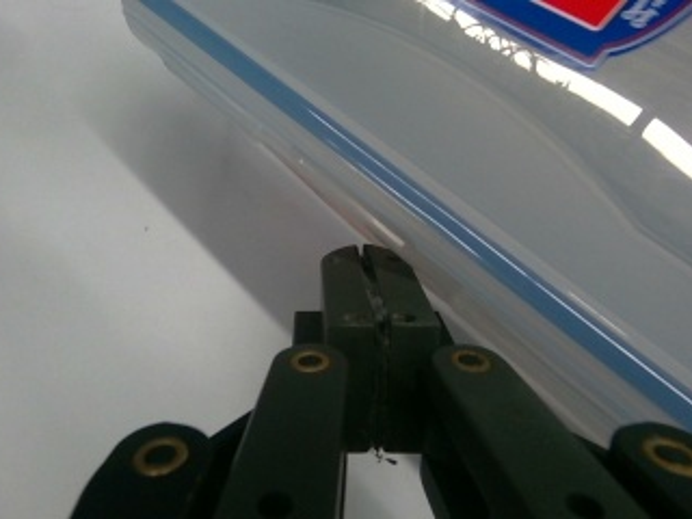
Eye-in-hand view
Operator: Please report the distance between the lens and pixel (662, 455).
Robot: That's 2.4 in.
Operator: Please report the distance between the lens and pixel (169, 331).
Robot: That's 5.2 in.
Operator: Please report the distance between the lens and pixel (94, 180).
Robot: That's 6.1 in.
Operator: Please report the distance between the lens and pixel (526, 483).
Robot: That's 2.0 in.
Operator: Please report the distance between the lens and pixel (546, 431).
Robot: That's 2.3 in.
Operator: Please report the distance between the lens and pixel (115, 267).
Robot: That's 5.5 in.
